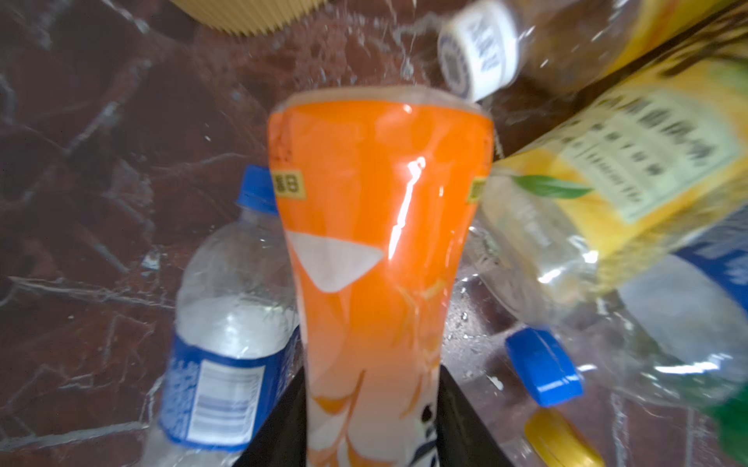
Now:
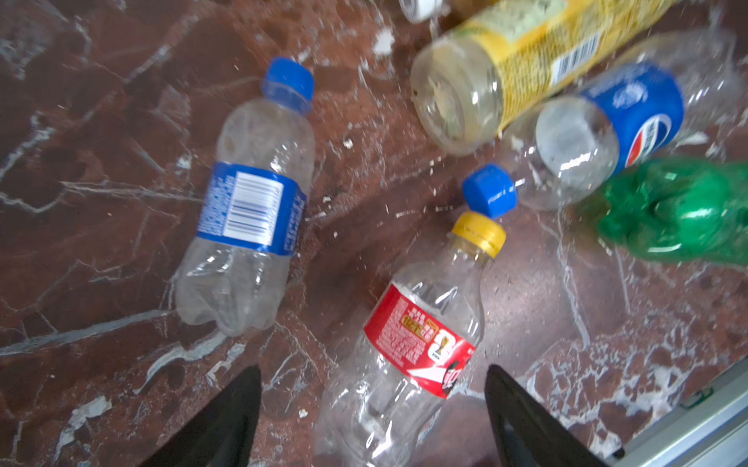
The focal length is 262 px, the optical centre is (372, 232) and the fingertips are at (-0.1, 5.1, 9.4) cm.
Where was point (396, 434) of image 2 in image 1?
out of view
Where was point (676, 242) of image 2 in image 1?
out of view
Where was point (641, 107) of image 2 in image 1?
out of view
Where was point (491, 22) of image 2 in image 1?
[598, 170]
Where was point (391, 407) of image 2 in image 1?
out of view
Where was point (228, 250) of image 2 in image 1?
[196, 451]
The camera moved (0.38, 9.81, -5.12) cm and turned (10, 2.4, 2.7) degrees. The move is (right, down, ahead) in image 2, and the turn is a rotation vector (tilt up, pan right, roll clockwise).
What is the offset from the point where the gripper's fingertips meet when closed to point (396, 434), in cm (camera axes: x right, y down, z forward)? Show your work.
Match in image 1: out of view, so can't triangulate
Depth ≈ 13.9 cm
Right of the camera ≈ 1.3 cm
Down from the camera ≈ 10.0 cm
From the fingertips = (right, down, depth) − fingertips = (1.3, 10.0, 13.9) − (-0.1, 5.1, 9.4) = (1.4, 4.9, 4.5) cm
If I closed now, would that point be between the fingertips? no
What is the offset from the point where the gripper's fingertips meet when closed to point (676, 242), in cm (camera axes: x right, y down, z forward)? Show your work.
Match in image 1: out of view, so can't triangulate
Depth ≈ 14.9 cm
Right of the camera = (x − centre x) × depth / focal length = (676 − 372) × 14.9 / 262 = 17.3 cm
Down from the camera = (y − centre y) × depth / focal length = (242 − 232) × 14.9 / 262 = 0.6 cm
From the fingertips = (right, down, depth) − fingertips = (17.3, 0.6, 14.9) − (-0.1, 5.1, 9.4) = (17.4, -4.5, 5.5) cm
If I closed now, would that point be between the fingertips? no
